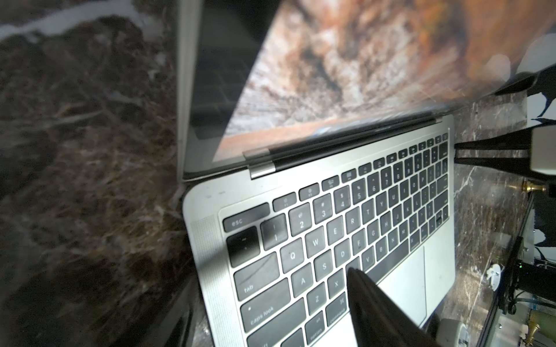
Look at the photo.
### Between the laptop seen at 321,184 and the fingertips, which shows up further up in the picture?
the laptop seen at 321,184

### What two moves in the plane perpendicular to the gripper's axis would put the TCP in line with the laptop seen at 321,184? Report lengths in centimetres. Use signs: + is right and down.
[3.2, -2.0]

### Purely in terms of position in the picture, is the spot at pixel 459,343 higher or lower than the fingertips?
lower

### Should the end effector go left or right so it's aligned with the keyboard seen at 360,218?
right

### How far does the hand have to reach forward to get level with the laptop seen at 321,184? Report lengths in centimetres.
4.9

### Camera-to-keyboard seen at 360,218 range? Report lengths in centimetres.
15.3

